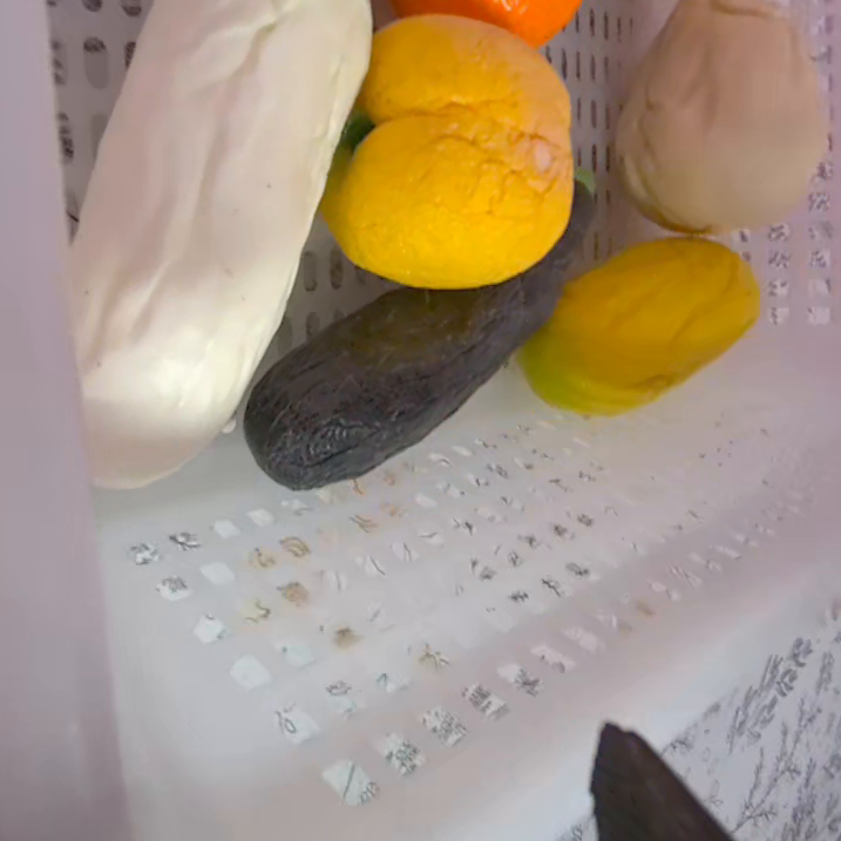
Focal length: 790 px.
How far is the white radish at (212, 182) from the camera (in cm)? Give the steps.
Physical size ≈ 4.3 cm
Endpoints: (100, 144), (313, 216)
Size in the image = sqrt((313 - 100)^2 + (216 - 144)^2) = 225 px
Distance = focal length * physical size / size in the image = 790 * 4.3 / 225 = 15.1 cm
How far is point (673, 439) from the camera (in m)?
0.261
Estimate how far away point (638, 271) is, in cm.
26.7
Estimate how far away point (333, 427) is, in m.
0.190
